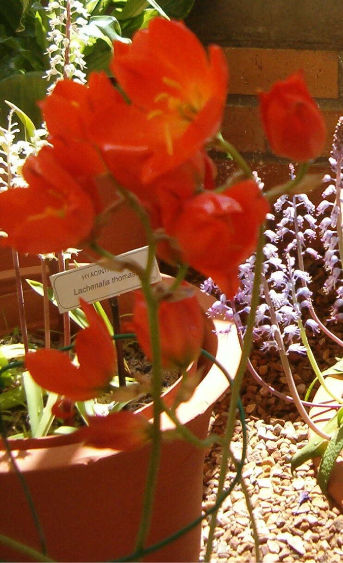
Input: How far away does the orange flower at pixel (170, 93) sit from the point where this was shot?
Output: About 40.2 centimeters.
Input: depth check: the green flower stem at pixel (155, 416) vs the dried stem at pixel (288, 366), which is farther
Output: The dried stem.
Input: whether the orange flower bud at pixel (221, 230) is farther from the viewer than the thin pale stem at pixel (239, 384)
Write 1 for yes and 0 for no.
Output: 0
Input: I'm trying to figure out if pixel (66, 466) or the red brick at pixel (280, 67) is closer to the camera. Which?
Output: Pixel (66, 466).
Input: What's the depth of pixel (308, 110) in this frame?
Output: About 39.3 centimeters.
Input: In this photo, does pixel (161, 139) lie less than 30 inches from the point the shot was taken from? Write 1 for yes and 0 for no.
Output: 1
